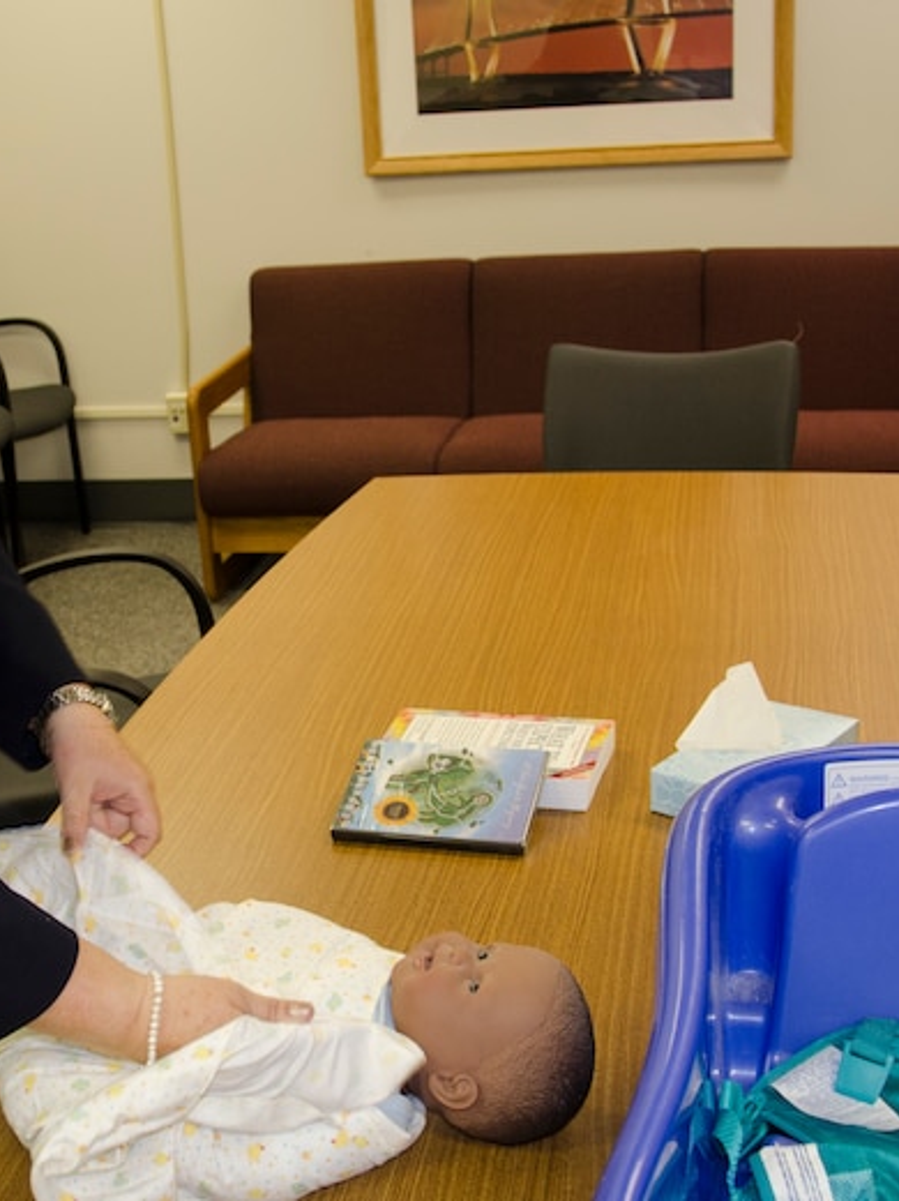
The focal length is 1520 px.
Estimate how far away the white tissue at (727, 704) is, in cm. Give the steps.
Edge pixels: (676, 741), (782, 741)
True span ≈ 11.8 cm
Apparent span = 782 - 676 = 106 px
Depth = focal length * true span / apparent span = 1520 * 11.8 / 106 = 169.2 cm
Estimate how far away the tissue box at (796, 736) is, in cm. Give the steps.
Edge pixels: (649, 808), (857, 722)
True span ≈ 23.9 cm
Apparent span = sqrt((857 - 649)^2 + (808 - 722)^2) = 225 px
Depth = focal length * true span / apparent span = 1520 * 23.9 / 225 = 161.5 cm
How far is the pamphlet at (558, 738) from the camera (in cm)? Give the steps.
Edge pixels: (384, 734), (614, 748)
True span ≈ 26.4 cm
Apparent span = sqrt((614 - 384)^2 + (748 - 734)^2) = 230 px
Depth = focal length * true span / apparent span = 1520 * 26.4 / 230 = 174.5 cm
